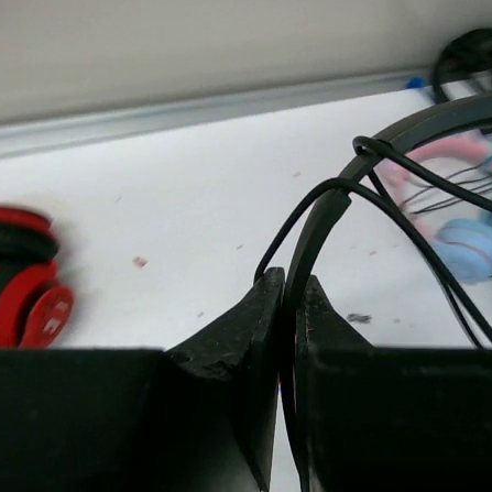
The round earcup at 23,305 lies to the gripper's left.
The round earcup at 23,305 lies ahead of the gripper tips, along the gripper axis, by 10.7 cm.
